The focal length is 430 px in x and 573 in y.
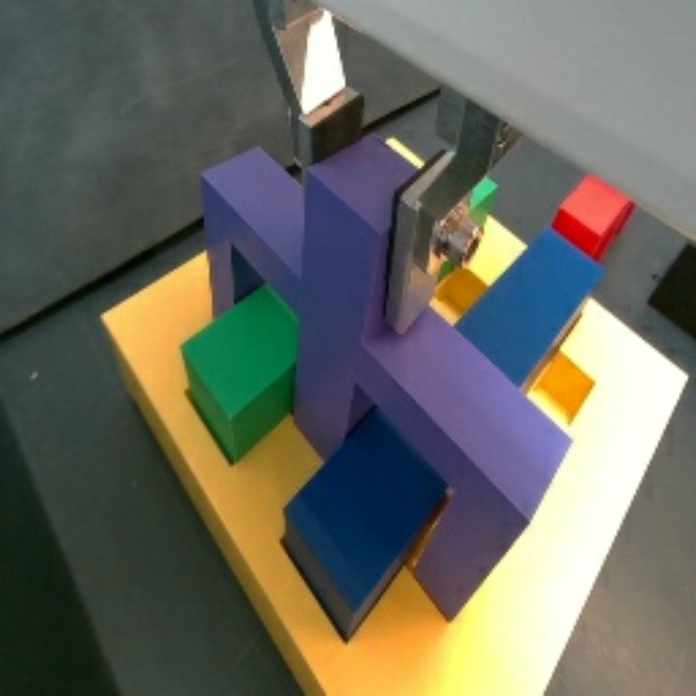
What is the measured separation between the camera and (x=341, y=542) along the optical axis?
0.480 feet

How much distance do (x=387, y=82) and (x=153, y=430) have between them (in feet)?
1.139

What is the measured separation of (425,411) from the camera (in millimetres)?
130

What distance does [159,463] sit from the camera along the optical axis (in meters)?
0.242

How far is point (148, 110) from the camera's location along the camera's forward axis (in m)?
0.312

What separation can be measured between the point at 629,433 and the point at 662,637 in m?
0.083

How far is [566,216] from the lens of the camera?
28.6 cm

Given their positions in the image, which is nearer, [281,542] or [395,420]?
[395,420]

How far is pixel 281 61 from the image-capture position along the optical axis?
118 millimetres

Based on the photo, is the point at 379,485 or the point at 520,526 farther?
the point at 379,485

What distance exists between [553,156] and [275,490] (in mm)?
424

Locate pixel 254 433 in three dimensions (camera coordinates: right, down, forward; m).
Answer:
(-0.038, 0.027, 0.189)

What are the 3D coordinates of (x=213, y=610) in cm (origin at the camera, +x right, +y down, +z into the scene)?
(-6.2, 9.5, 20.7)

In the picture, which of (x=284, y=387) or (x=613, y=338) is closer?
(x=284, y=387)

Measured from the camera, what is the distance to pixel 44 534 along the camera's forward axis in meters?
0.212

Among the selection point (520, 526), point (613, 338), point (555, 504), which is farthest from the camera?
point (613, 338)

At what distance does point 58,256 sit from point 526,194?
398mm

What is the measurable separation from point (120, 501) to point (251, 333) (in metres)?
0.111

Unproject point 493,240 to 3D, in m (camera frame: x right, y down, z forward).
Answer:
(0.102, -0.055, 0.282)

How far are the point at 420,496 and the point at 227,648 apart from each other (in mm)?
113

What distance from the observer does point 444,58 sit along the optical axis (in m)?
0.073

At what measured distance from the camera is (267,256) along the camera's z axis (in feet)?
0.540

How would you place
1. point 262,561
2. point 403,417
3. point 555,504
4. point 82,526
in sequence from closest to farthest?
1. point 403,417
2. point 262,561
3. point 555,504
4. point 82,526
